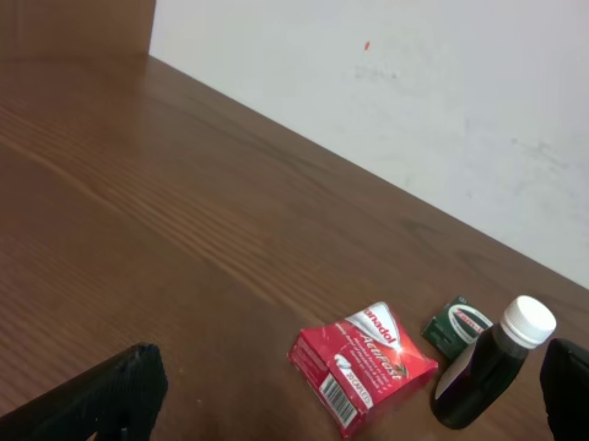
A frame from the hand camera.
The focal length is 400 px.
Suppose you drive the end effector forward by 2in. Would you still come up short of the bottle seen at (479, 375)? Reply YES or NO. YES
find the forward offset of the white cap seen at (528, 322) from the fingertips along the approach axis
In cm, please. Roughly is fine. 13cm from the fingertips.
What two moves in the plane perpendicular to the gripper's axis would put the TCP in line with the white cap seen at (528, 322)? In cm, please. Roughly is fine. Aligning the claw with the white cap seen at (528, 322) in the gripper frame takes 12cm to the right and 10cm down.
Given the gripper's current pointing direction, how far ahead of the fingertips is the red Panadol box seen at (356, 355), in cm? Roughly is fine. 13cm or so.
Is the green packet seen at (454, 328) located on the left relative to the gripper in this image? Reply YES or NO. NO
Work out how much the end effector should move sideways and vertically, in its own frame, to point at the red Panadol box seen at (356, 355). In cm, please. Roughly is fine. Move the gripper 1cm to the right and 13cm down.
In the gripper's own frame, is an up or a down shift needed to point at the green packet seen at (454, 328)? In the gripper's frame, the vertical direction toward the green packet seen at (454, 328) is down.
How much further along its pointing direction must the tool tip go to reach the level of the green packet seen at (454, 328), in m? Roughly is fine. 0.21m forward.
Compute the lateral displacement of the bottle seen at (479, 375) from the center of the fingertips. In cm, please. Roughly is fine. 9cm to the right, approximately.
